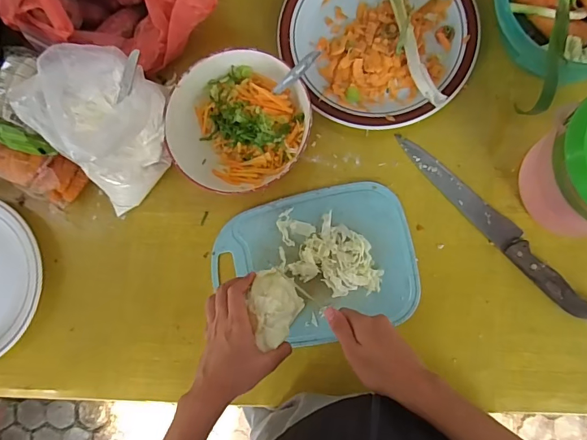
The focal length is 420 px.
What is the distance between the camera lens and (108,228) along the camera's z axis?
575 millimetres

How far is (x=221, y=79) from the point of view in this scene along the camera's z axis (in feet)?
1.778

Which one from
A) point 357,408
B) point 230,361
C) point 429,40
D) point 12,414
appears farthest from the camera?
point 12,414

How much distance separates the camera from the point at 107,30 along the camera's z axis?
0.564m

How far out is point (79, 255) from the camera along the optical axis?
1.901 ft

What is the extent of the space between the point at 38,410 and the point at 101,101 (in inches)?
52.79

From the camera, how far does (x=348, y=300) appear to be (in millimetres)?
502

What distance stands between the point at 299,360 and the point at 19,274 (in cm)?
37.5

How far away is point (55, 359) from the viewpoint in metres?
0.562

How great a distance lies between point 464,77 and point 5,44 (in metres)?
0.555

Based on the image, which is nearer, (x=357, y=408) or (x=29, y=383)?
(x=357, y=408)

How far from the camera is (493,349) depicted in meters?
0.465

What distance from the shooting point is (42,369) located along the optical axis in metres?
0.563

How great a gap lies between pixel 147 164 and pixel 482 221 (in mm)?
409

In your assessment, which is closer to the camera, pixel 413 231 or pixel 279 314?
pixel 279 314

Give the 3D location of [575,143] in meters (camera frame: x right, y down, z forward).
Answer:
(0.254, -0.068, 0.355)

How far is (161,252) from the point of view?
56.1 centimetres

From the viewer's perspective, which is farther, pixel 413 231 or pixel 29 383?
pixel 29 383

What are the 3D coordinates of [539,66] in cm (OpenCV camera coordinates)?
(27.1, -16.7, 44.1)

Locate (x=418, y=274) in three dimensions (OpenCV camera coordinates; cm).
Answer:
(15.3, 6.8, 49.3)

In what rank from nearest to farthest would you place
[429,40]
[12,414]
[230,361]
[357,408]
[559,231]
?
[357,408] → [230,361] → [559,231] → [429,40] → [12,414]

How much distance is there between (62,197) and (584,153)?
59.5cm

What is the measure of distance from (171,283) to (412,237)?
31.0 cm
